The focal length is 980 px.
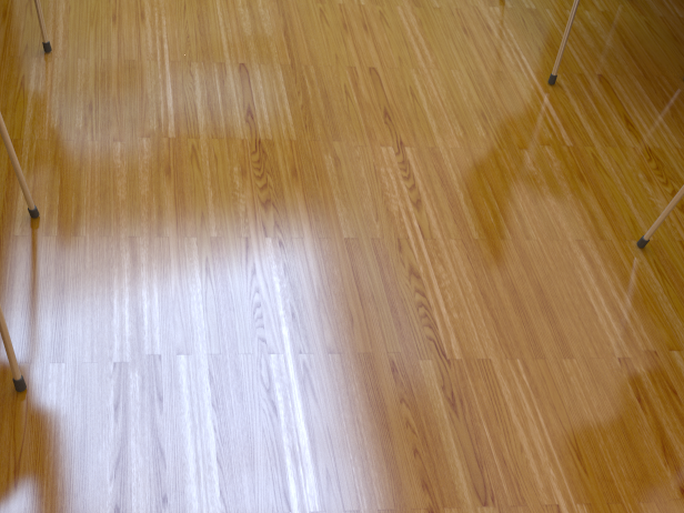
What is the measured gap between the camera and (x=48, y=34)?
232 cm

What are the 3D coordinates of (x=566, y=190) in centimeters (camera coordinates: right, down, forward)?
(48, -14, 210)

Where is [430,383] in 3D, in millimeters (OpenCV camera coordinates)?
(151, 217, 1700)

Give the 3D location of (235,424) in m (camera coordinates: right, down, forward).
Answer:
(-0.17, 0.27, 1.60)

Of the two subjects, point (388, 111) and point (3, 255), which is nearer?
point (3, 255)

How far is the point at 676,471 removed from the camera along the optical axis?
63.9 inches

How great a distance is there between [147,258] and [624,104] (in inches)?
48.0

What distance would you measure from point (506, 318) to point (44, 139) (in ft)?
3.34

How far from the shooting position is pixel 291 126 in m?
2.16

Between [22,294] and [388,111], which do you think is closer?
[22,294]

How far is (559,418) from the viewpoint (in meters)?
1.68

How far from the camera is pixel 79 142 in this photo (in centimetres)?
205

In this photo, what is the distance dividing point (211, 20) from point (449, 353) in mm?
1143

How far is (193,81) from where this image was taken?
2244 millimetres

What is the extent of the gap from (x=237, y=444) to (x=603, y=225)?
3.00 feet

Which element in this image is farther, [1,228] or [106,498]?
[1,228]

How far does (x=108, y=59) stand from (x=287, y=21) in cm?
47

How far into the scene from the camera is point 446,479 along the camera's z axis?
157 cm

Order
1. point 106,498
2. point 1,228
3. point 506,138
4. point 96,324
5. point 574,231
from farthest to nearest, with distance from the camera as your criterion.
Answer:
point 506,138 > point 574,231 > point 1,228 > point 96,324 > point 106,498

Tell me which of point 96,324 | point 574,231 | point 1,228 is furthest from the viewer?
point 574,231

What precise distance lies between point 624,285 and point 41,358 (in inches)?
42.8

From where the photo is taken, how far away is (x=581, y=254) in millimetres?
1964

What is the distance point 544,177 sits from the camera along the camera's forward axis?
6.98 feet
